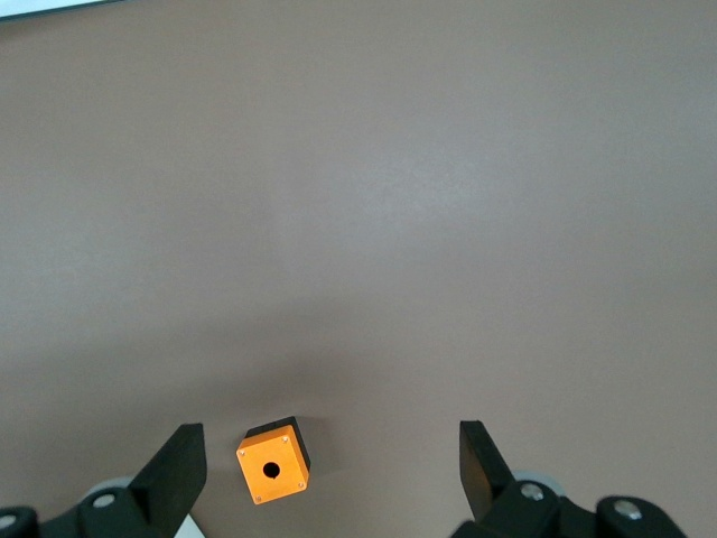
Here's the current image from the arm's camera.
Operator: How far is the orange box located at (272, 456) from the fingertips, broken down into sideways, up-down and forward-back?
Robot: 10.0 cm to the left / 22.6 cm down / 37.3 cm forward
